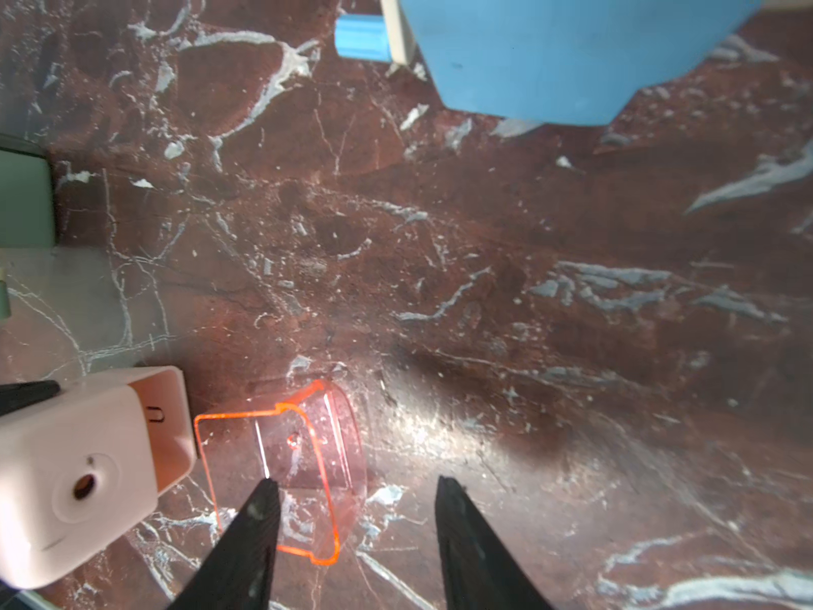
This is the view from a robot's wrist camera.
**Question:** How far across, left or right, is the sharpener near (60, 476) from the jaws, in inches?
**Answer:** left: 4.1

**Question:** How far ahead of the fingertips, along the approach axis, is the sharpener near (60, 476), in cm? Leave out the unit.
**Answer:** 1.8

